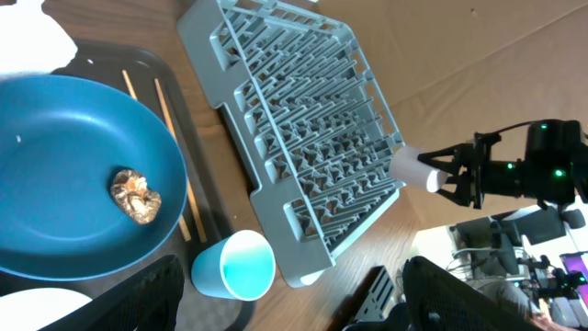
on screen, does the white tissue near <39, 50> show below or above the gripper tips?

above

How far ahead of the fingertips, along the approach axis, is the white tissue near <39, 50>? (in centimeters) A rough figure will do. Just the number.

26

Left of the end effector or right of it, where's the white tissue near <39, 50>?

left

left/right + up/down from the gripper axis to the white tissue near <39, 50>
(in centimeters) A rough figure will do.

left by 27 / up by 4

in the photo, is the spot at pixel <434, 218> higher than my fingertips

yes

